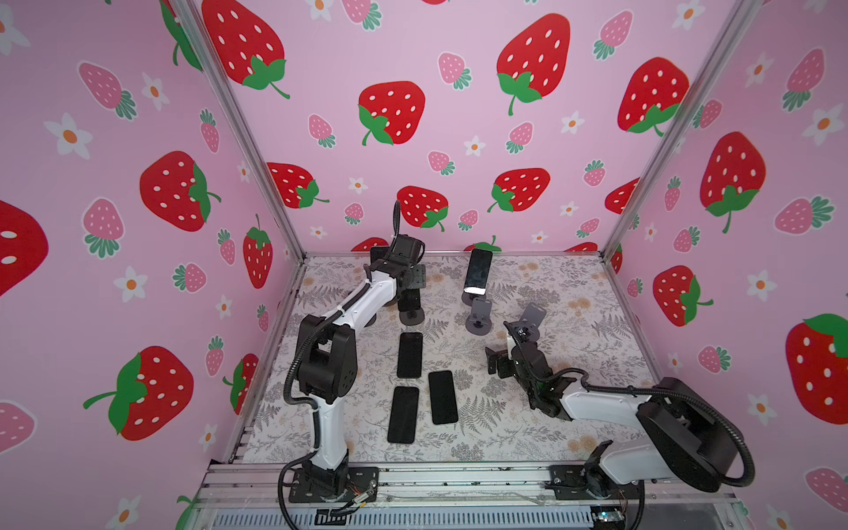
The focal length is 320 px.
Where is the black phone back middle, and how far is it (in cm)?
(378, 253), 100.6 cm
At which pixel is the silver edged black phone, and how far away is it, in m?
(444, 408), 0.875 m
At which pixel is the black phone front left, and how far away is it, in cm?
(410, 347), 98.2 cm
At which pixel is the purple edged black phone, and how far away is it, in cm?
(404, 413), 86.3 cm
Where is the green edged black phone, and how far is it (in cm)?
(477, 279), 103.7 cm
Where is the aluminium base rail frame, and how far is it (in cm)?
(240, 496), 74.1 cm
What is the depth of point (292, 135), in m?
0.930
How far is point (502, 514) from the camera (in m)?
0.719
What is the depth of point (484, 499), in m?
0.744
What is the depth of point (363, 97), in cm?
84.9
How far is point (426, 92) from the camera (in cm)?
84.3
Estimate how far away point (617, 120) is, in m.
0.901
